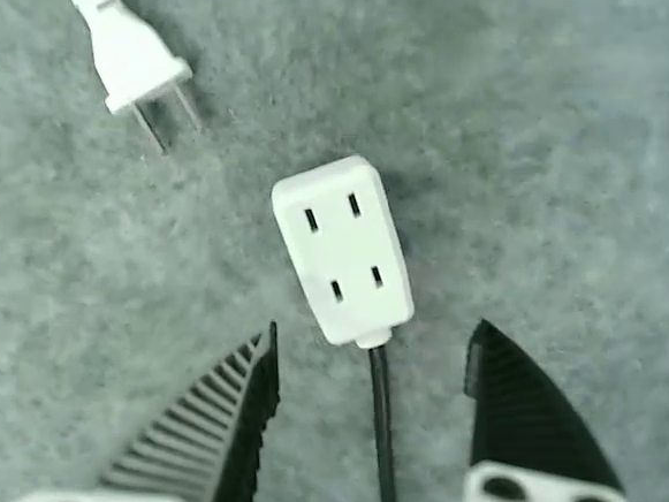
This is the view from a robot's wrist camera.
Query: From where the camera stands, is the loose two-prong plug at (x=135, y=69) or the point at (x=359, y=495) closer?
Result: The loose two-prong plug at (x=135, y=69)
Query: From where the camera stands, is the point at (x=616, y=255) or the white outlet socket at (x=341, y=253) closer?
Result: The white outlet socket at (x=341, y=253)
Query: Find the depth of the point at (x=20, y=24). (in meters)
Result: 0.144 meters
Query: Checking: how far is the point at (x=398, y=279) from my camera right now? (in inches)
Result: 5.8 inches
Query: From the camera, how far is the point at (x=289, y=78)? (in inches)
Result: 6.1 inches
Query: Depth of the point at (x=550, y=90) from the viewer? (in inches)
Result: 6.4 inches
